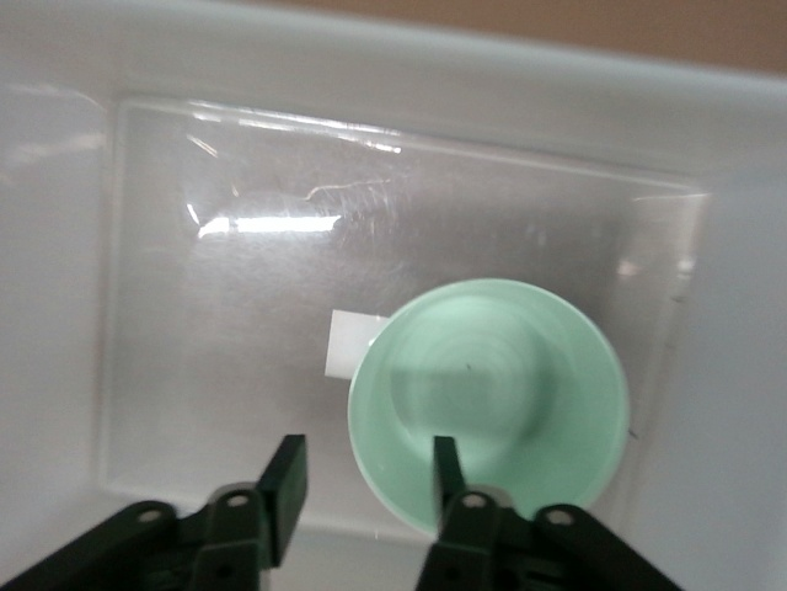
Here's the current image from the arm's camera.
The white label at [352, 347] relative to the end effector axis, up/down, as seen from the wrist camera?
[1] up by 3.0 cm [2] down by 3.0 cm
1
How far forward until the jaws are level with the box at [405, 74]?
0.9 cm
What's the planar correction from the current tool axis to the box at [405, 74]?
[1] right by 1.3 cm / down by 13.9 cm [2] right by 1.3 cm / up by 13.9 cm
2
